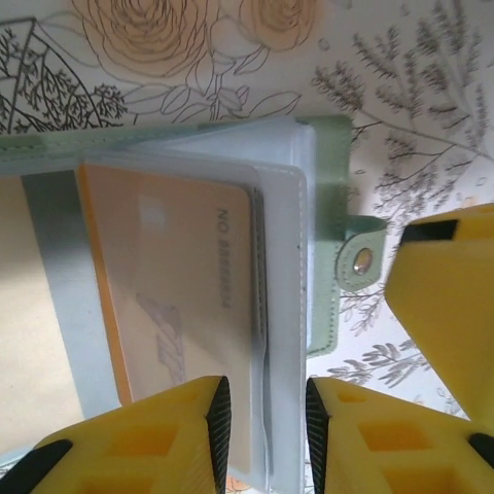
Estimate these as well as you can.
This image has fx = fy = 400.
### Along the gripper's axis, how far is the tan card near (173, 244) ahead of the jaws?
About 1.7 cm

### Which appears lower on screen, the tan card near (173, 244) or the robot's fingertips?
The robot's fingertips

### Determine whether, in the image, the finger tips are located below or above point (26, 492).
Above

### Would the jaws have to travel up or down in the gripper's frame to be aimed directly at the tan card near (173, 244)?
Up

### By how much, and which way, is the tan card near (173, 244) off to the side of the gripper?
Left by 2.3 cm

